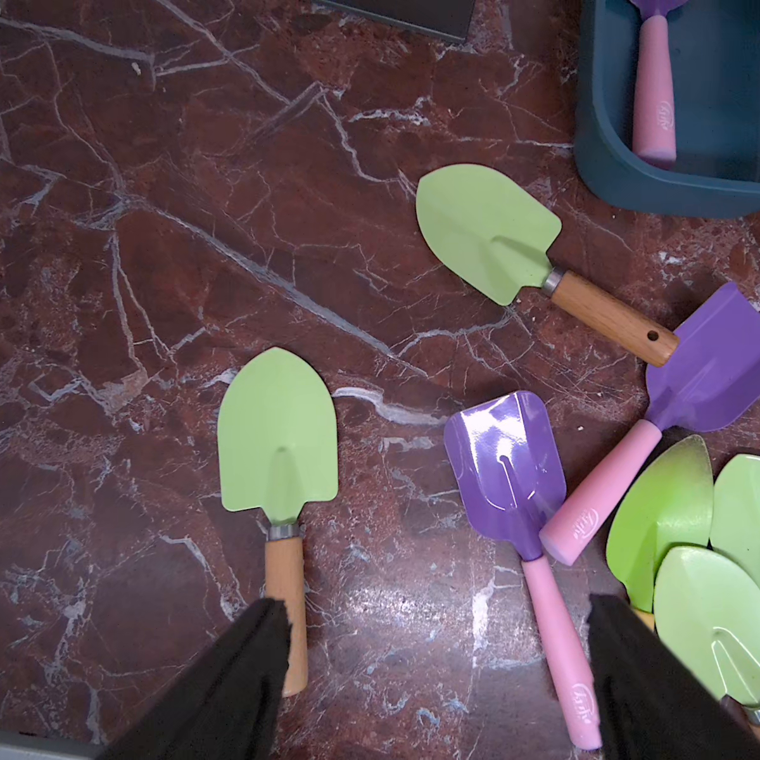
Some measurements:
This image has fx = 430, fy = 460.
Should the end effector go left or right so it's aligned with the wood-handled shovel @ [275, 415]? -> left
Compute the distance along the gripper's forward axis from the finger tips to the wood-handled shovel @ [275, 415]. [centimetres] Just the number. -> 17.3
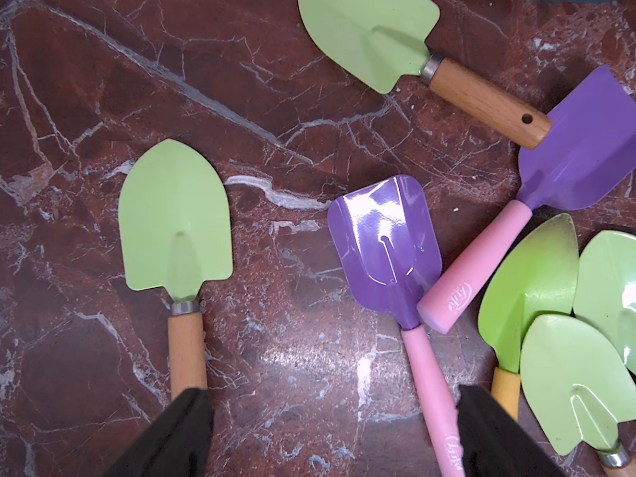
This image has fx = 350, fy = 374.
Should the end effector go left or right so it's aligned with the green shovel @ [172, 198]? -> left
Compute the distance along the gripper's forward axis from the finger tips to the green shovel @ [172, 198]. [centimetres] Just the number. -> 16.0
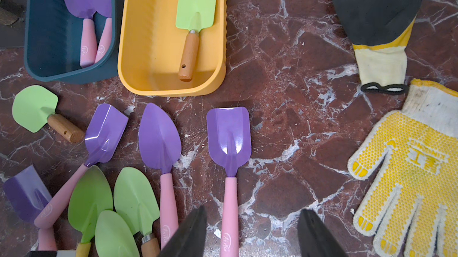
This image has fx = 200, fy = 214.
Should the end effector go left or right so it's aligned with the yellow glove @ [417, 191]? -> right
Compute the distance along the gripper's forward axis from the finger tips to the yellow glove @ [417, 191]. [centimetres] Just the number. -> 13.7
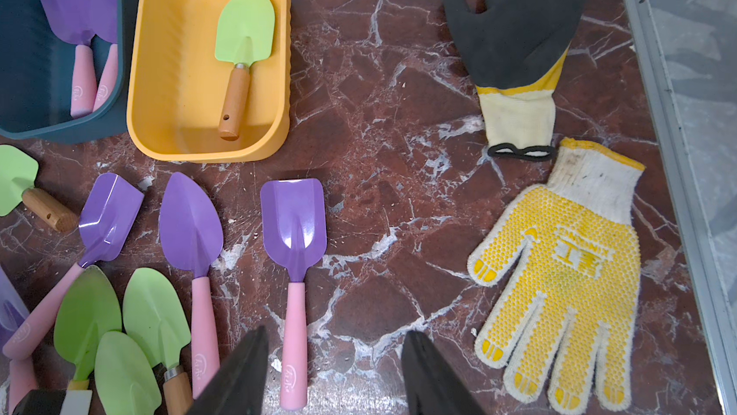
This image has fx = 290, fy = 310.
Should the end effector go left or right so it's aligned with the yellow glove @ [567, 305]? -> right
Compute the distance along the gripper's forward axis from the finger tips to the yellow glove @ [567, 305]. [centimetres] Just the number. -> 13.5
